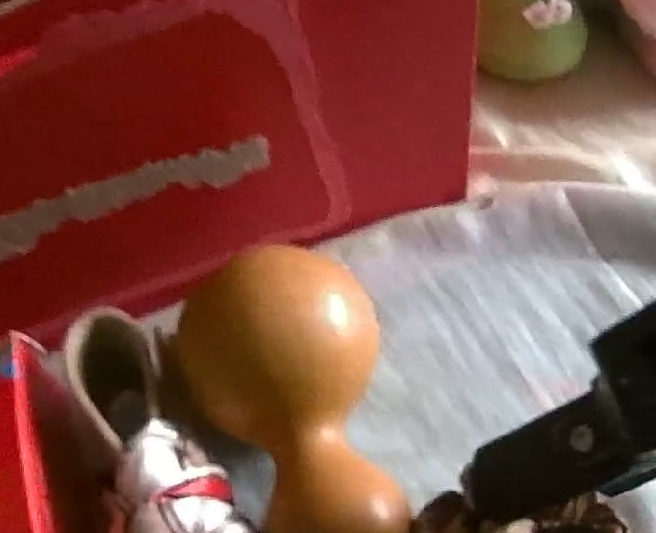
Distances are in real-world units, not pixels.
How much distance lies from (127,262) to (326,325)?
86 mm

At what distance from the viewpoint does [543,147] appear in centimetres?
27.6

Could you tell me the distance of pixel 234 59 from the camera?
18.7 cm

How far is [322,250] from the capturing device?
0.25 meters

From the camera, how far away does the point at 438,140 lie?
0.23m

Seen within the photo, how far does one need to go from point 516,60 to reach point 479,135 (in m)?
0.04

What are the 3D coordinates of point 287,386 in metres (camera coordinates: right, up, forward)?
(-0.010, -0.028, 0.171)

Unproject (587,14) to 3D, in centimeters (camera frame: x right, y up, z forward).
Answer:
(11.7, 12.5, 31.6)

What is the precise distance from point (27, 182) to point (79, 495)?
0.09 metres

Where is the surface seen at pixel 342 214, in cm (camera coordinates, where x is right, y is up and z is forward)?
(0.5, 1.7, 24.6)

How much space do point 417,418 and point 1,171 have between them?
144mm

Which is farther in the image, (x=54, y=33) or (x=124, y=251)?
(x=124, y=251)

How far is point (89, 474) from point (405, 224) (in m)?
0.13

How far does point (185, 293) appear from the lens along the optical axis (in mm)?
249

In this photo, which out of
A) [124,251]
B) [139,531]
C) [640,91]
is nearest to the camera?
[139,531]

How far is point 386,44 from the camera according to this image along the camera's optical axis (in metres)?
0.20

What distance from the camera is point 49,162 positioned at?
0.623 feet

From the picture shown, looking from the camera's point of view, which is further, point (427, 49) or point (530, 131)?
point (530, 131)

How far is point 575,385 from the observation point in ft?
0.70

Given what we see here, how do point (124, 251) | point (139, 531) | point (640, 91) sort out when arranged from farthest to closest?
point (640, 91)
point (124, 251)
point (139, 531)

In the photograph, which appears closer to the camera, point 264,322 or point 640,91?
point 264,322

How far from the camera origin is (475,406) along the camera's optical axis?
215 millimetres
